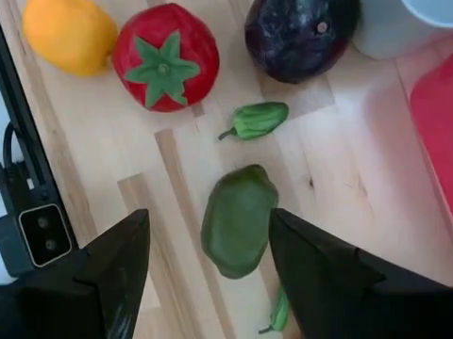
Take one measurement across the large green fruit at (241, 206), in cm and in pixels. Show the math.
Physical size ≈ 7.7 cm
Edges: (223, 275), (253, 163)
Apparent size = sqrt((253 - 223)^2 + (275 - 163)^2) = 116 px
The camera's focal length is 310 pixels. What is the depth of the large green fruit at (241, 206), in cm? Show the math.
Depth = focal length * physical size / apparent size = 310 * 7.7 / 116 = 20.6 cm
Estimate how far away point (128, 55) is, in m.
0.181
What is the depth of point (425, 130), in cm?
19.5
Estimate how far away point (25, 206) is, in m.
0.235
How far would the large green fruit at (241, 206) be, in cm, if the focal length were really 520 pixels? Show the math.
Depth = focal length * physical size / apparent size = 520 * 7.7 / 116 = 34.5 cm
